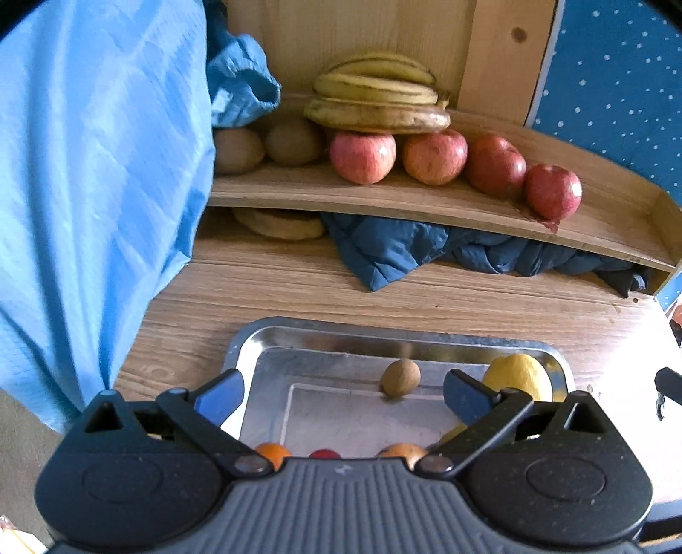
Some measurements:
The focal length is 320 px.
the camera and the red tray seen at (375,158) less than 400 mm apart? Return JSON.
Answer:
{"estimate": null}
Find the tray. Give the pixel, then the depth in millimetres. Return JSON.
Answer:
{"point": [273, 337], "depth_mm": 250}
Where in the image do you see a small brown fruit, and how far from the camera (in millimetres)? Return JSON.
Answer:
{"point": [400, 378], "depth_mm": 228}
